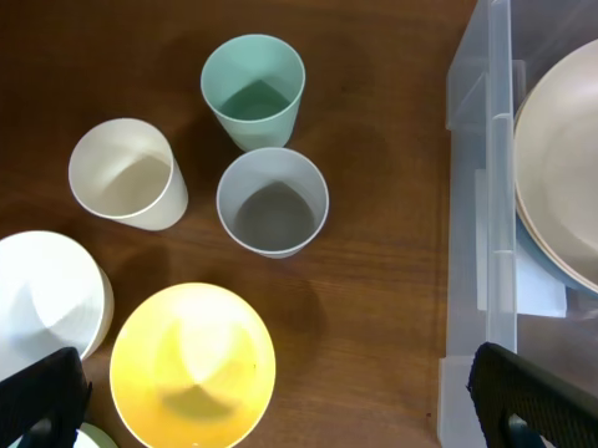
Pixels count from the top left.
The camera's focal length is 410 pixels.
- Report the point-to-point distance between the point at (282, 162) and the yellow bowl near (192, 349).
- 0.170 meters
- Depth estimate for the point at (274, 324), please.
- 0.341 meters
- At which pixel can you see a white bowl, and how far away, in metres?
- (26, 305), 0.340 meters
